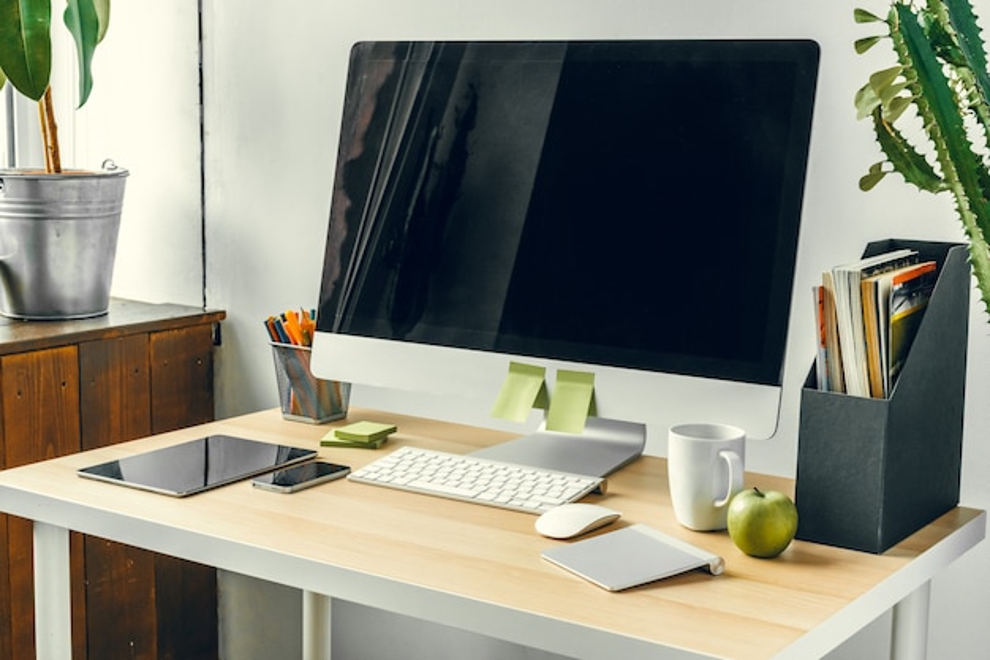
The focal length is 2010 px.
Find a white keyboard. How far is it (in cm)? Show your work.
Pixel: (475, 478)
Opposite edges: (351, 472), (601, 488)
Span in the image = √((601 − 351)² + (488 − 472)²) = 251 px
Actual span ≈ 28.7 cm
Distance = focal length × actual span / span in the image = 2010 × 28.7 / 251 = 229.8 cm
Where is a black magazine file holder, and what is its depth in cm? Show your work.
Pixel: (891, 434)
Opposite edges: (840, 545), (963, 247)
Span in the image = √((963 − 840)² + (545 − 247)²) = 322 px
Actual span ≈ 34.0 cm
Distance = focal length × actual span / span in the image = 2010 × 34.0 / 322 = 212.2 cm
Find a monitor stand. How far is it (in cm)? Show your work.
Pixel: (576, 448)
Opposite edges: (473, 455), (646, 442)
Span in the image = √((646 − 473)² + (455 − 442)²) = 173 px
Actual span ≈ 20.9 cm
Distance = focal length × actual span / span in the image = 2010 × 20.9 / 173 = 242.8 cm
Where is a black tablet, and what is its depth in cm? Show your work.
Pixel: (198, 464)
Opposite edges: (78, 474), (315, 451)
Span in the image = √((315 − 78)² + (474 − 451)²) = 238 px
Actual span ≈ 28.3 cm
Distance = focal length × actual span / span in the image = 2010 × 28.3 / 238 = 239.0 cm
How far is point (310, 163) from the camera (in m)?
2.997
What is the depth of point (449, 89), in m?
2.422
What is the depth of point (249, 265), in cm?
310.7
